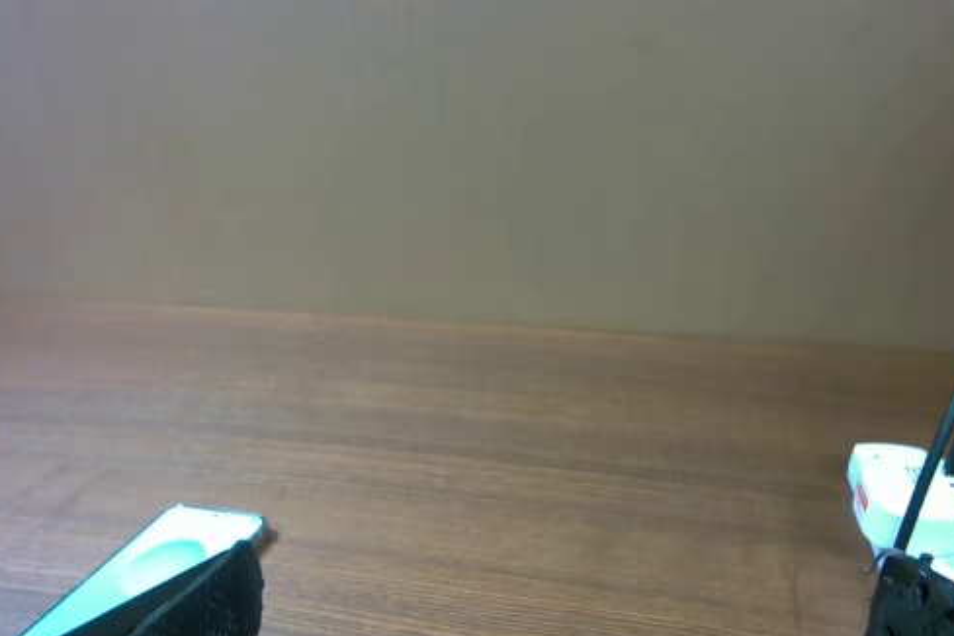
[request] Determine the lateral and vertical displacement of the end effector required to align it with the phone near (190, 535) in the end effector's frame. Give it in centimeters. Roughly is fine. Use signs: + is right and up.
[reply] -22, -17
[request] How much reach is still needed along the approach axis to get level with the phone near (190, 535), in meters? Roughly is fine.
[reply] 0.21
